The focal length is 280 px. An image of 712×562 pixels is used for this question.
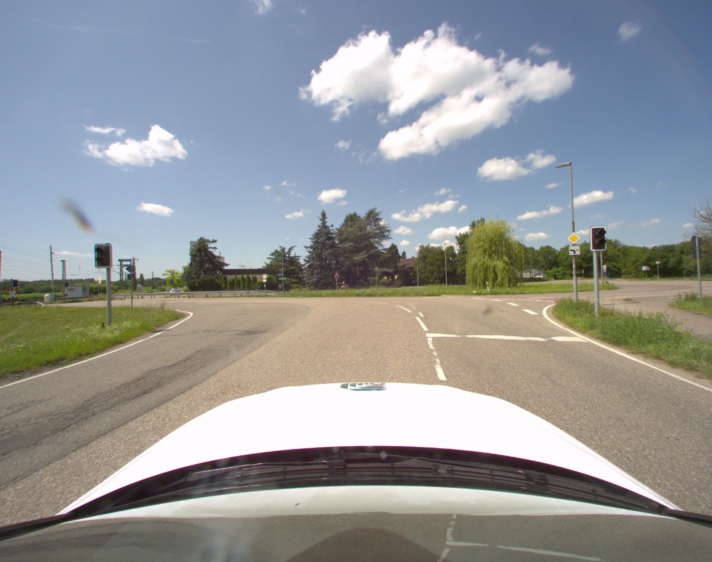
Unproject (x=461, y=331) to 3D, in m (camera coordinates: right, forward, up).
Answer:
(2.88, 7.56, -1.36)

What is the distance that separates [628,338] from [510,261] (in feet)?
99.0

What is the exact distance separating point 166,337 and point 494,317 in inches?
426

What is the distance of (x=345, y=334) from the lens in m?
7.48

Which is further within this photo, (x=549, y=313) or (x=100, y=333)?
(x=549, y=313)

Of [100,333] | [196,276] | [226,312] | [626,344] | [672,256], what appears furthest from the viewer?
[672,256]

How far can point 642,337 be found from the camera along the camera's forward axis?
5.60 metres

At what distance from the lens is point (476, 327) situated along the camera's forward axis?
8223 millimetres

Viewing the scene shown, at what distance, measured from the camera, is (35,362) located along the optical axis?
19.1 ft

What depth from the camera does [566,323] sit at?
8328 mm

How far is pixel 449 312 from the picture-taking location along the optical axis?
455 inches

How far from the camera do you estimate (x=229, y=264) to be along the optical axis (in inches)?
2018

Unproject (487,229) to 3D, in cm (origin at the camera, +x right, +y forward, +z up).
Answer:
(1682, 3523, 655)

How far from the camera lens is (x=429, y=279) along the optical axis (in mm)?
57319

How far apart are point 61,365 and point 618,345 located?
11870 mm

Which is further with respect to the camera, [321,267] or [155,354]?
[321,267]

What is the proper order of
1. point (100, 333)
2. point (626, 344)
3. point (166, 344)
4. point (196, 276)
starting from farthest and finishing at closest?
point (196, 276)
point (100, 333)
point (166, 344)
point (626, 344)

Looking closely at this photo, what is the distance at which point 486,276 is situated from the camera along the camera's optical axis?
34.8m

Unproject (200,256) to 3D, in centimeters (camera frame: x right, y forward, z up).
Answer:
(-2681, 4840, 418)

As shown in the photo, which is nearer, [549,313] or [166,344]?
[166,344]

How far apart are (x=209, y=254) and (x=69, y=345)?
4746cm

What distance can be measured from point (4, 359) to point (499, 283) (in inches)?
1469

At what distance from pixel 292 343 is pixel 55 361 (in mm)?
5074
